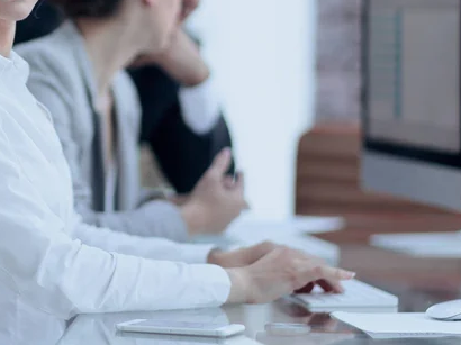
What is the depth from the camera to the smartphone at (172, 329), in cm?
215.0
